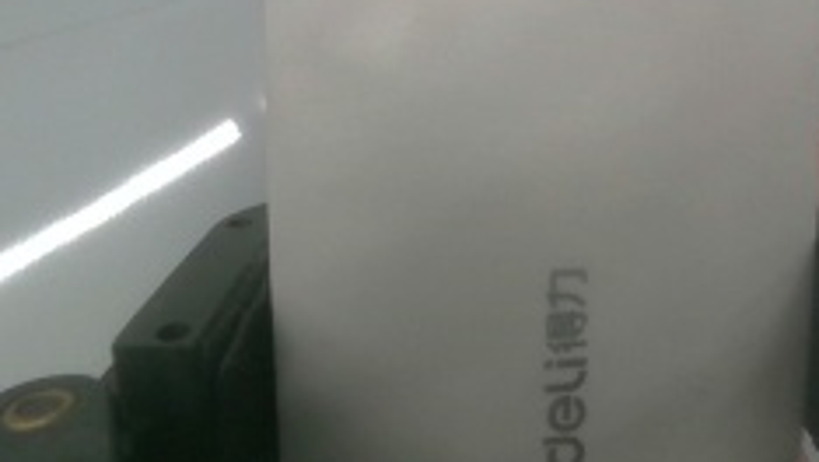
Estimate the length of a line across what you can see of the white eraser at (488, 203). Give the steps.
Actual size: about 6.0 cm
Opposite edges: (271, 203), (817, 203)
Size in the image = 817 - 271 = 546 px
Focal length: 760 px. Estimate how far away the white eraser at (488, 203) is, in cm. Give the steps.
Distance = focal length * actual size / size in the image = 760 * 6.0 / 546 = 8.4 cm
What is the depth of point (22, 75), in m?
0.14
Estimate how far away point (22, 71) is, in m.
0.14
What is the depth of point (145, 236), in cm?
13.9
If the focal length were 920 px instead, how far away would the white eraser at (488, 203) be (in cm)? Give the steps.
Distance = focal length * actual size / size in the image = 920 * 6.0 / 546 = 10.1 cm
